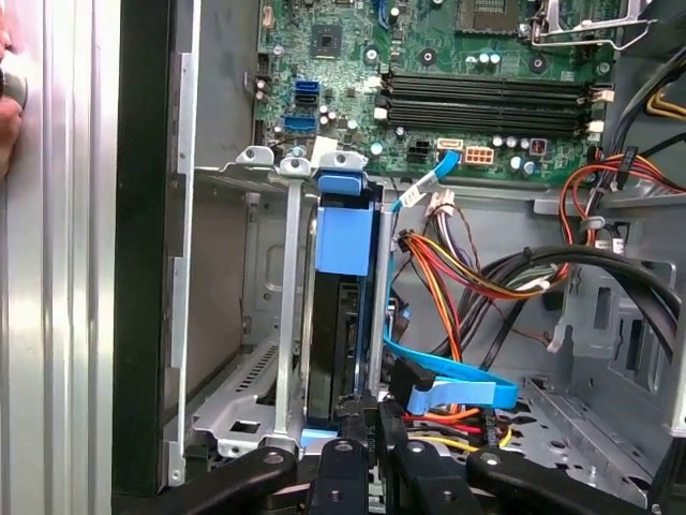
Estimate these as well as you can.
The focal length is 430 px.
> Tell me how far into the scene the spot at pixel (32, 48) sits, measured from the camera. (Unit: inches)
Its depth is about 13.1 in.
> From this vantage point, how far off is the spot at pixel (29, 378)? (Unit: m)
About 0.359 m from the camera.
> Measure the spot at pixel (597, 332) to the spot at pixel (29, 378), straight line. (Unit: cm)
I get 44.2 cm.
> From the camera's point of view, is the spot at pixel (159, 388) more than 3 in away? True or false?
true
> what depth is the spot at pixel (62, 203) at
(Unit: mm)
I'd say 344 mm.
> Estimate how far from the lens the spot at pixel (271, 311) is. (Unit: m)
Maybe 0.335 m.
